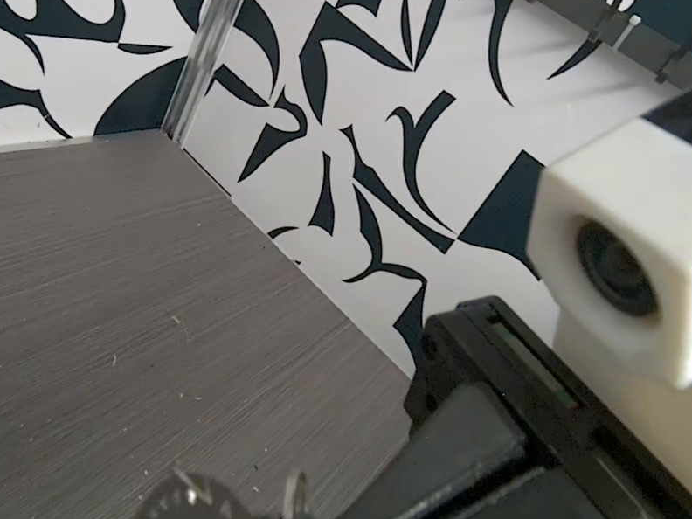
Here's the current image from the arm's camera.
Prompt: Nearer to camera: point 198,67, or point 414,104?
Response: Going with point 414,104.

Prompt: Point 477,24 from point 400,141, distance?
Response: Just about 164mm.

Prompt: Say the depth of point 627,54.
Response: That's 620mm.

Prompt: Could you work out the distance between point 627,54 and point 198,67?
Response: Close to 595mm.

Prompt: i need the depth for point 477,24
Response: Point 477,24 sits about 711mm away.

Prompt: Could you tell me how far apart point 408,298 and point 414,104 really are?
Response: About 249mm apart.

